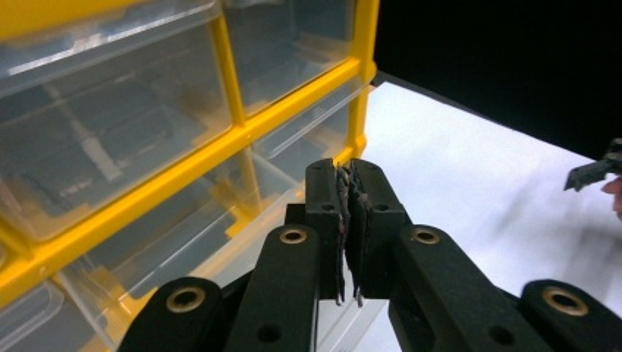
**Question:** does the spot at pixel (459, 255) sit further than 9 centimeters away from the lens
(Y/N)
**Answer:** N

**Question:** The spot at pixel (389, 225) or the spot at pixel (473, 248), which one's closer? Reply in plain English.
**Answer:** The spot at pixel (473, 248) and the spot at pixel (389, 225) differ in depth, and the closer of them is the spot at pixel (389, 225).

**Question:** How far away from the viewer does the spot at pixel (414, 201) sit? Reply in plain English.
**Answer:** The photo places the spot at pixel (414, 201) at a depth of 43.1 centimeters.

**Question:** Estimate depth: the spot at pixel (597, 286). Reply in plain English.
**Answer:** Measured from the camera, the spot at pixel (597, 286) is 34.5 centimeters away.

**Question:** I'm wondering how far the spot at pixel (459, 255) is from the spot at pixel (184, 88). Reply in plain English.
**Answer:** The Euclidean distance from the spot at pixel (184, 88) to the spot at pixel (459, 255) measures 14.8 centimeters.

